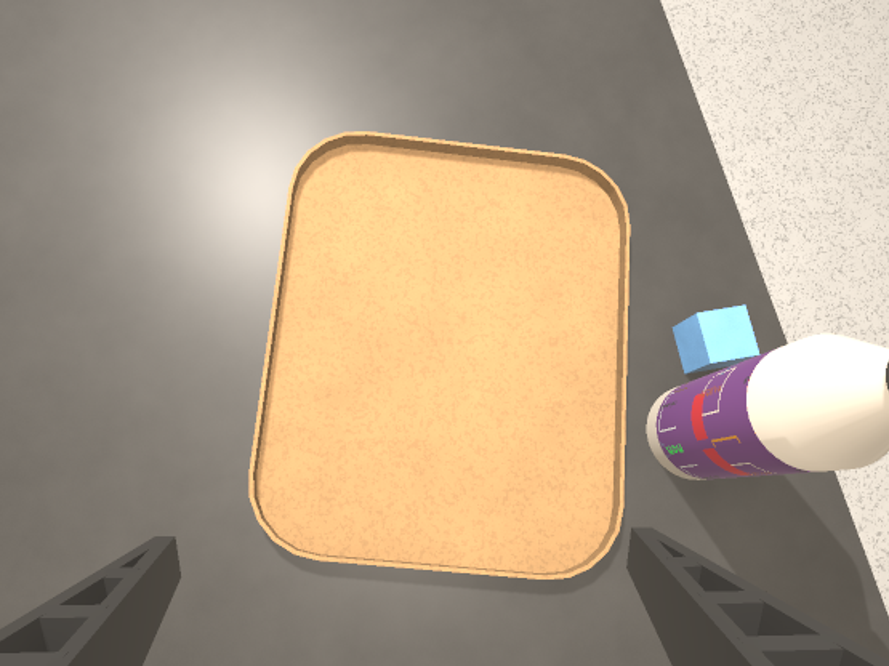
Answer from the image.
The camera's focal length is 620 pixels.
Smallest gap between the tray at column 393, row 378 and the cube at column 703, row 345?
about 3.8 cm
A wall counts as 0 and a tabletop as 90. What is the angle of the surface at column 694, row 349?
about 0°
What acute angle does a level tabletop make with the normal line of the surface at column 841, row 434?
about 26°
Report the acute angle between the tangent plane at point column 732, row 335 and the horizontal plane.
about 0°
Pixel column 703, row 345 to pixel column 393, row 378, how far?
about 20.2 cm
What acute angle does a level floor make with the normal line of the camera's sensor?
about 73°
